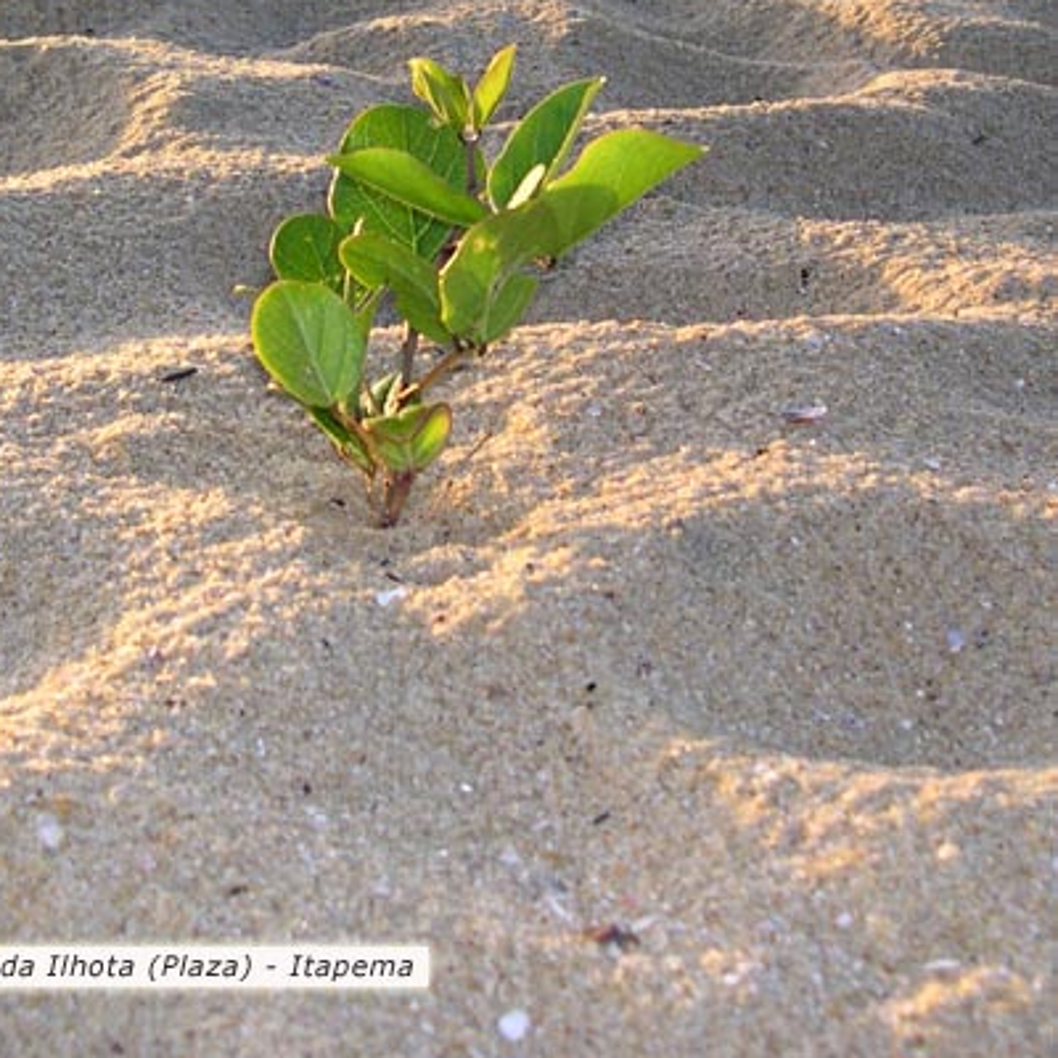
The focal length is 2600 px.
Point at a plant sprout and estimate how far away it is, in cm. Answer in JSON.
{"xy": [437, 252], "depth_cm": 88.0}
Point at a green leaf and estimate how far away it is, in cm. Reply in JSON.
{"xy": [548, 228], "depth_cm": 79.8}
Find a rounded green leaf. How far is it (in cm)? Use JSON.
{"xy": [382, 204], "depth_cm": 87.6}
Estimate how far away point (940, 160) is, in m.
1.24
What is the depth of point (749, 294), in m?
1.10
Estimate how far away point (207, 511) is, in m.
0.91
